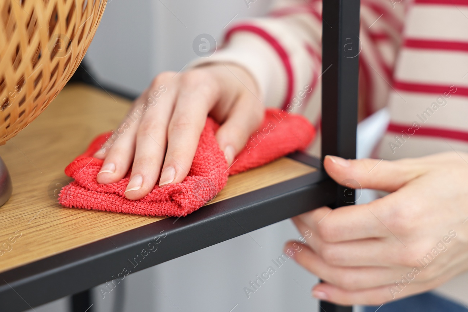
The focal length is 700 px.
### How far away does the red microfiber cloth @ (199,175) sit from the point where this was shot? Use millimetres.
612 mm.

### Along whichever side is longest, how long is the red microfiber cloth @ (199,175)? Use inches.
9.1 in.

